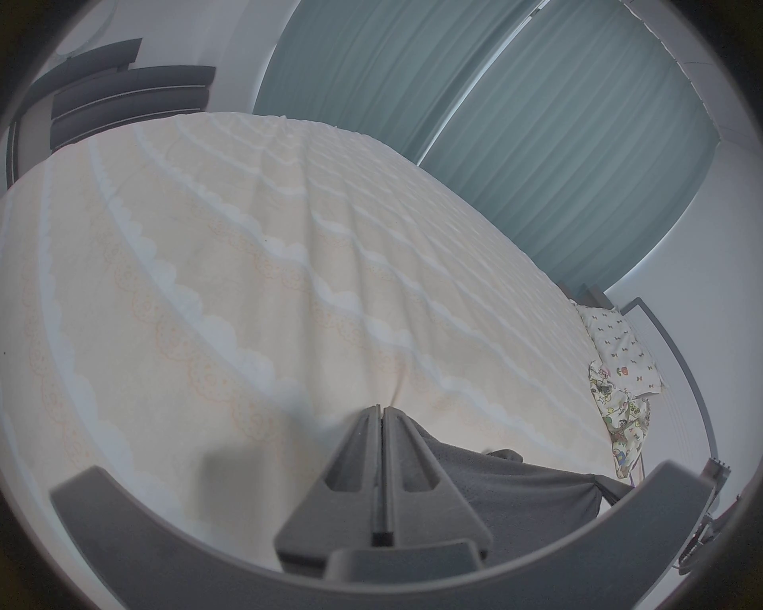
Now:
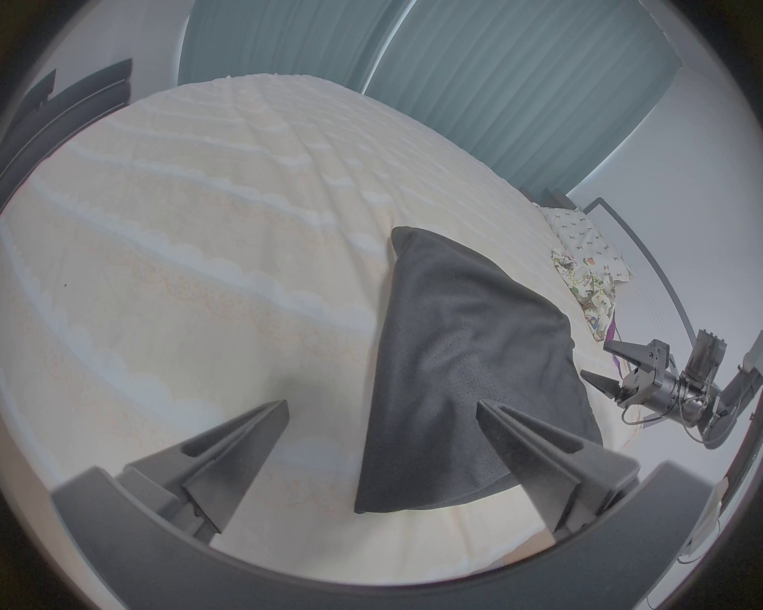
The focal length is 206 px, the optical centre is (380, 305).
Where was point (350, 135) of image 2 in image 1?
[386, 213]
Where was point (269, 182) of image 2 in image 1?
[225, 287]
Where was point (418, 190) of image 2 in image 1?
[454, 308]
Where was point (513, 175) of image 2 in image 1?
[553, 267]
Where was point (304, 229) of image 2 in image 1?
[236, 402]
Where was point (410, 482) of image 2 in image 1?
out of view
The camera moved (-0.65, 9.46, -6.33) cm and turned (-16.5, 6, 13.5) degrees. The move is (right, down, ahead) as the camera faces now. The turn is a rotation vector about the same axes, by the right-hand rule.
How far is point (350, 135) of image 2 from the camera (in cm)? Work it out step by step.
Match in image 1: (386, 213)
Lens distortion: too large to triangulate
Depth: about 29.7 cm
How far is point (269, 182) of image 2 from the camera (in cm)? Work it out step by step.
Match in image 1: (225, 287)
Lens distortion: too large to triangulate
Depth: about 15.5 cm
